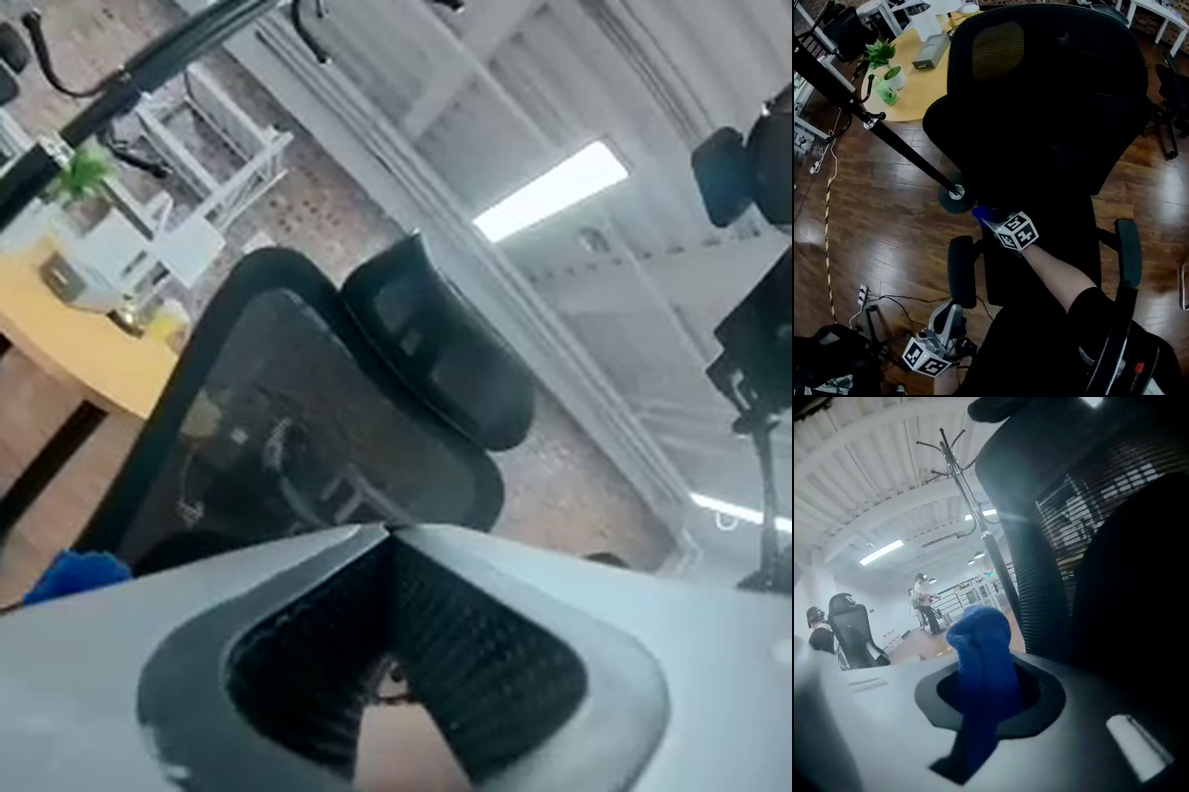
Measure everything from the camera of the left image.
Which one is closer to the lens, the chair seen at [283, 407] or pixel [539, 102], in this image?
chair seen at [283, 407]
How far off is pixel [361, 176] from whoever took this picture (feet)? No need to be exact.
10
Report the depth value at pixel [669, 194]. I need it in feet. No need to be exact.
6
Give the 3D distance separating the chair seen at [283, 407] and pixel [684, 196]. I need it in feet. No need to be exact.
8
how much deeper in the frame is pixel [698, 415] than pixel [263, 378]
I need it in feet. No need to be exact.
9
How far away from the viewer does pixel [684, 196] sit (feet)? No need to be exact.
6
